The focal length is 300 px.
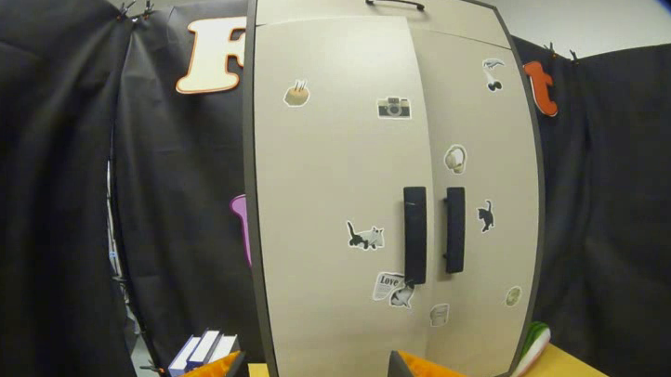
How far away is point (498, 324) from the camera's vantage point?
45.5 cm

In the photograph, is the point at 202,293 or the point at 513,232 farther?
the point at 202,293

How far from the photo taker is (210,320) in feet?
2.33

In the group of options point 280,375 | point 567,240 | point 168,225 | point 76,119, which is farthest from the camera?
point 567,240

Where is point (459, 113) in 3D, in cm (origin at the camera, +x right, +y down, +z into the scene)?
(20.3, -14.5, 44.8)

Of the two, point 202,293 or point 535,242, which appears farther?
point 202,293

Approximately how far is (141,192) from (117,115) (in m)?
0.26

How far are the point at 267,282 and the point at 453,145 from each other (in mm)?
373

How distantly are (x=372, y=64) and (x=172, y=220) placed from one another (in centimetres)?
63.3

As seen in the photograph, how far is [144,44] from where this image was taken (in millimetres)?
675

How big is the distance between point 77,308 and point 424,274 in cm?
76.3

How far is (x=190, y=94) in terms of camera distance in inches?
27.63

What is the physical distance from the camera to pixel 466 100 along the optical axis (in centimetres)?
45.1

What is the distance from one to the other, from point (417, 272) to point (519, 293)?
261 millimetres

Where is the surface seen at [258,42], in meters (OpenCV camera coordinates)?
(-0.116, -0.273, 0.416)

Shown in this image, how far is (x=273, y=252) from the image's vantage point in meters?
0.40

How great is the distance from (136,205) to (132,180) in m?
0.08

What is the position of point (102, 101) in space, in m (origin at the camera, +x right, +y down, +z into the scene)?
(-0.594, -0.289, 0.572)

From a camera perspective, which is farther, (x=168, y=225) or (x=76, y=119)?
(x=168, y=225)

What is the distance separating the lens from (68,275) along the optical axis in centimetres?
44.8

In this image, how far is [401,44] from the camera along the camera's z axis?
406 millimetres

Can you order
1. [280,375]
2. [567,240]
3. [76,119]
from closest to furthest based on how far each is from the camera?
[280,375] < [76,119] < [567,240]

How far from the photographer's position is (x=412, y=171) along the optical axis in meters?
0.42
